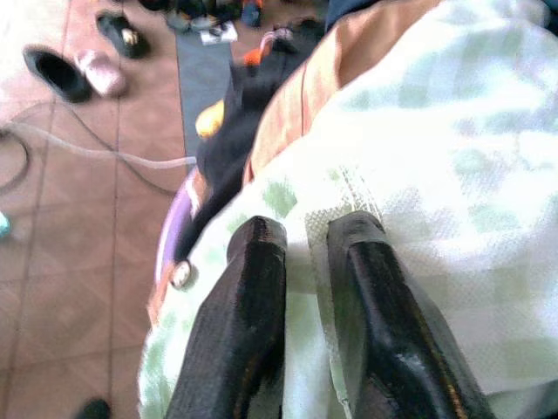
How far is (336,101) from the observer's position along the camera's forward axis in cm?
13.8

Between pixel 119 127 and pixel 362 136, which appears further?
pixel 119 127

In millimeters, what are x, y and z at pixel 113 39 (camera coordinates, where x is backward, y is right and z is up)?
(-1124, -531, 527)

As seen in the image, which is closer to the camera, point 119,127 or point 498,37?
point 498,37

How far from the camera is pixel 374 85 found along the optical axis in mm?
137

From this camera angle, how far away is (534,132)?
0.422 ft

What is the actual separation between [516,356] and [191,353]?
3.66 inches

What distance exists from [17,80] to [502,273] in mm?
1340

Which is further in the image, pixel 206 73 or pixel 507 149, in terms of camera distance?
pixel 206 73

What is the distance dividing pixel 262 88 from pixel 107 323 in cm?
74.1

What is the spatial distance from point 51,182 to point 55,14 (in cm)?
69.0

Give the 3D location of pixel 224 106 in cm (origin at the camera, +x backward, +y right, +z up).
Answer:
(-24.0, -3.8, 6.7)

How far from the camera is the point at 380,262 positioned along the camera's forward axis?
0.228 ft

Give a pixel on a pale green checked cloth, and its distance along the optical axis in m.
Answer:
[436,175], 0.114 m

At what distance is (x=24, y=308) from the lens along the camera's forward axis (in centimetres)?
76.7

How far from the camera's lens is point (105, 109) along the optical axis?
1.028 meters

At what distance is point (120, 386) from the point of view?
709 millimetres

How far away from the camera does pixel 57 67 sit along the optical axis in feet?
3.394
